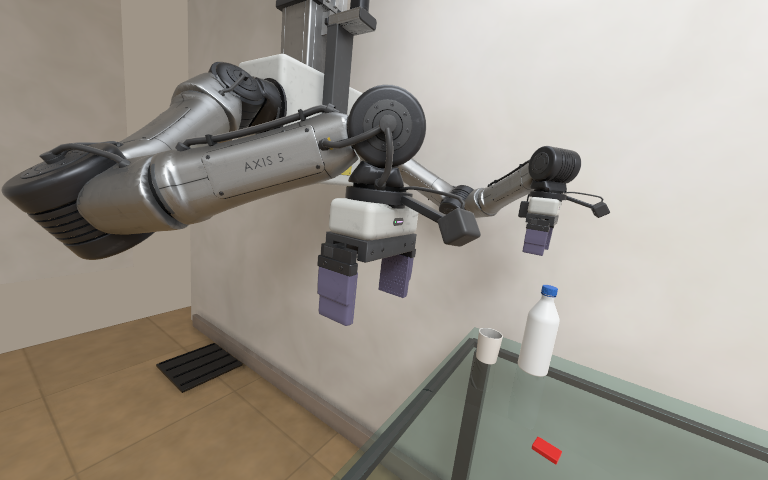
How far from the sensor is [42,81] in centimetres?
248.2

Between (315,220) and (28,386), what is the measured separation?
5.445 ft

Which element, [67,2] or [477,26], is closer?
[477,26]

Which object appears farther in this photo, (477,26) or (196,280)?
(196,280)

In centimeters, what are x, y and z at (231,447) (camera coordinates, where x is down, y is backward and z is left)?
(88.9, -128.1, 65.3)

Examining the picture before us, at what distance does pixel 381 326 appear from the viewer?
4.105 feet

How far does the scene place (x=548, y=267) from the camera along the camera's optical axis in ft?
2.888

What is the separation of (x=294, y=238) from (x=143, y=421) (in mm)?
1062

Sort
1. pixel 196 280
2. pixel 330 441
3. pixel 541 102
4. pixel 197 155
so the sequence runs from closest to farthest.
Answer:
pixel 197 155 < pixel 541 102 < pixel 330 441 < pixel 196 280

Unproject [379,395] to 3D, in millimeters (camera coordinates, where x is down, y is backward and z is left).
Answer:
(672, -1293, 19)

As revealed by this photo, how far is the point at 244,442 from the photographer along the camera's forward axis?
1311 mm

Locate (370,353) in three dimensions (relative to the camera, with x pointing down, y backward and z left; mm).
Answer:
(493, -1299, 59)

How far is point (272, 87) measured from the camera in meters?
0.637

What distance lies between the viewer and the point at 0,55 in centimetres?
229.1

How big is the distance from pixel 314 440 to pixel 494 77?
5.301 feet

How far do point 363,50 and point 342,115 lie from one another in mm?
1098

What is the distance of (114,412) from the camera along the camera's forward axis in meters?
1.390

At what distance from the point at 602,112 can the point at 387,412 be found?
1.302 meters

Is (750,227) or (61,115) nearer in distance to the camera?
(750,227)

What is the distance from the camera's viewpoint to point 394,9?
108.2cm

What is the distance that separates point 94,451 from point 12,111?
2860 millimetres

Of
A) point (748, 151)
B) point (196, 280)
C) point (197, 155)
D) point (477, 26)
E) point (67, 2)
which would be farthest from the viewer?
point (67, 2)

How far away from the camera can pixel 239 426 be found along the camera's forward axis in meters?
1.389
